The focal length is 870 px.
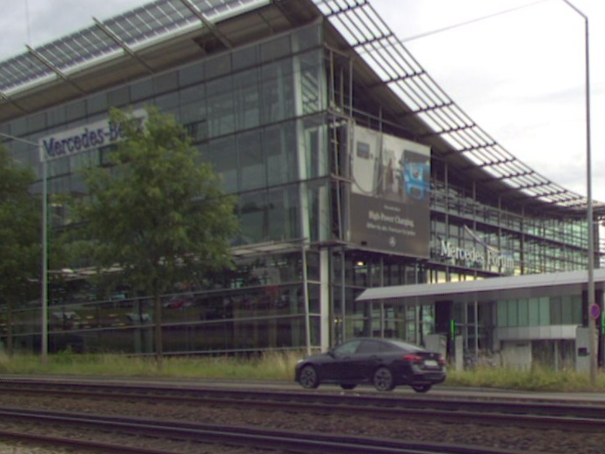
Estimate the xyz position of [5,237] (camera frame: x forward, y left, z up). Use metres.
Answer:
(46.10, 14.48, -0.66)

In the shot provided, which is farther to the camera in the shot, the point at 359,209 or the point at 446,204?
the point at 446,204

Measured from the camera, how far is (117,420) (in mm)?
15439

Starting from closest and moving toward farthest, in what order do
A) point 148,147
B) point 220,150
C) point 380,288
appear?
1. point 148,147
2. point 380,288
3. point 220,150

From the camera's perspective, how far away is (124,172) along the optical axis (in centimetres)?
3860

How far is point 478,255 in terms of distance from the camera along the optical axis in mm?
63359

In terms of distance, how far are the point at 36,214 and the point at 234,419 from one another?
1469 inches

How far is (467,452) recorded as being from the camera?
10099 mm

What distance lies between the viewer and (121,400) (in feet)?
57.9

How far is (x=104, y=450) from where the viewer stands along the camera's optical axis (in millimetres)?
11662

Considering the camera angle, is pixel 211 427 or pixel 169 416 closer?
pixel 211 427

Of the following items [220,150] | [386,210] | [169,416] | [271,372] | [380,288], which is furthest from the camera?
[220,150]

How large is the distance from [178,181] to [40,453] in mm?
30538

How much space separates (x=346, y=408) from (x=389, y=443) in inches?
95.0

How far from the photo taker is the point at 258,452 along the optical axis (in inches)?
443

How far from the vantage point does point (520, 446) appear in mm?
9788

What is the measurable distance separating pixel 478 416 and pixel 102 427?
6475mm

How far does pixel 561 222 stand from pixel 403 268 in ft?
76.8

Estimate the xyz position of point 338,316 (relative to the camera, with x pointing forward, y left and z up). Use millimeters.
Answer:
(52060, -2181, -5201)

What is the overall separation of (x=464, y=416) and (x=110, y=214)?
30449 millimetres

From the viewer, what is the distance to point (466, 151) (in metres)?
60.0

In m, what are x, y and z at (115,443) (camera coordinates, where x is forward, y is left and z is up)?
(13.15, 2.73, -3.13)

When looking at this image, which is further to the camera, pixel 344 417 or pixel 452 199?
pixel 452 199
